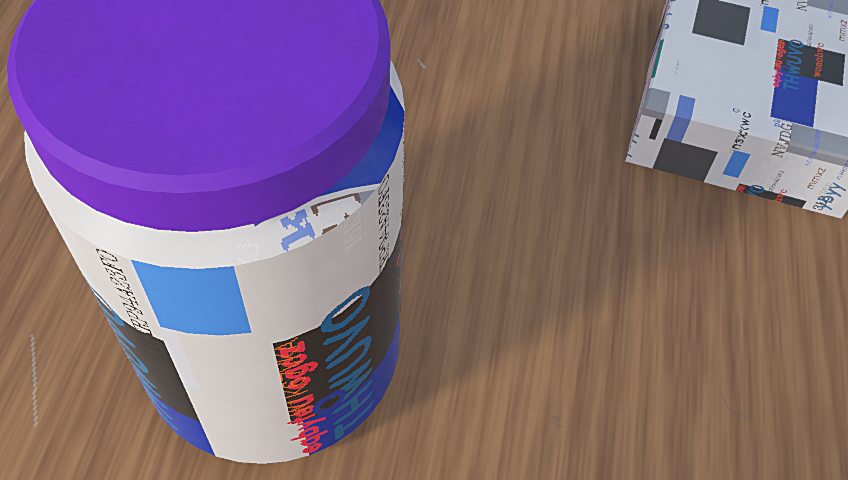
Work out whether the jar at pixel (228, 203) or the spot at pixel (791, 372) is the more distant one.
The spot at pixel (791, 372), by depth.
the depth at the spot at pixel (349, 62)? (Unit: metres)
About 0.157m.
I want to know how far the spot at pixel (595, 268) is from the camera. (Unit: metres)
0.281m, roughly.
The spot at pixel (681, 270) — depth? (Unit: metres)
About 0.282m.
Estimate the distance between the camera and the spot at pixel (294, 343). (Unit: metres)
I'd say 0.186m.
